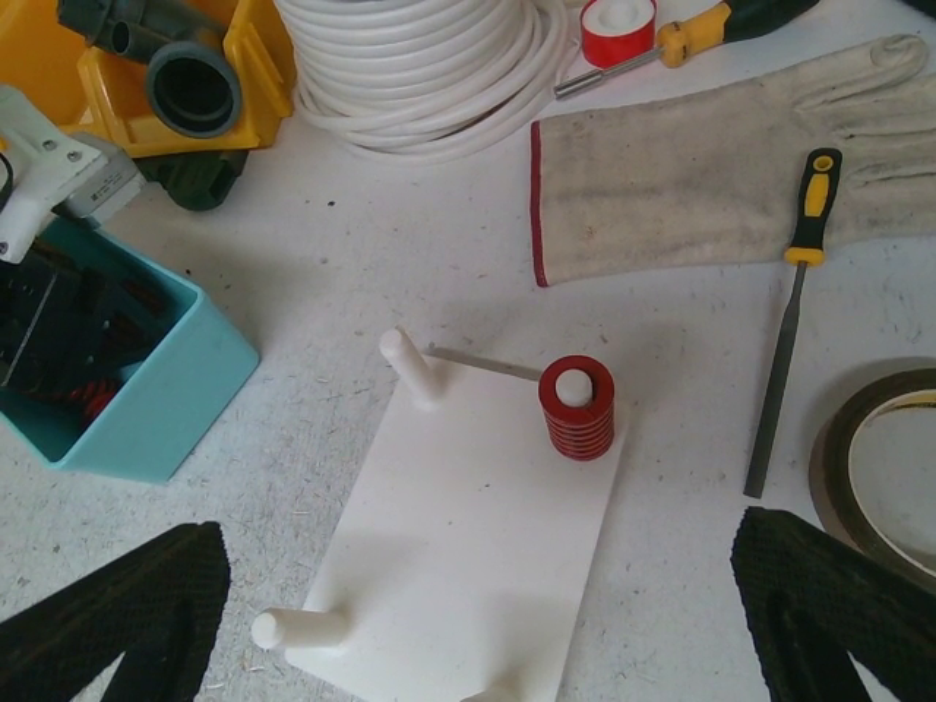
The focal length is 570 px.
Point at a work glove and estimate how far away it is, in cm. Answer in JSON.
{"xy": [702, 167], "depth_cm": 31.6}
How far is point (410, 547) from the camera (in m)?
0.264
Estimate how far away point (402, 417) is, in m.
0.296
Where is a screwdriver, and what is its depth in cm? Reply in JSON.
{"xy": [787, 359], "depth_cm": 26.4}
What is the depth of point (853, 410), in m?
0.242
